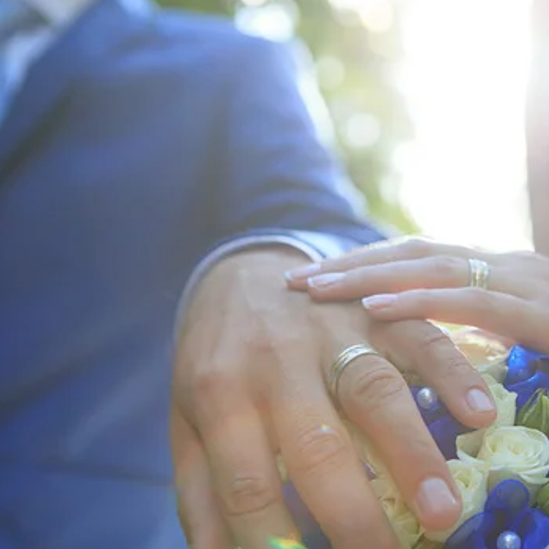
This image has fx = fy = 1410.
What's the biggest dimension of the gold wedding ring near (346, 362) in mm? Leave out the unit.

21

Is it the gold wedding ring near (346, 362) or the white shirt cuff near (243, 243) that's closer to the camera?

gold wedding ring

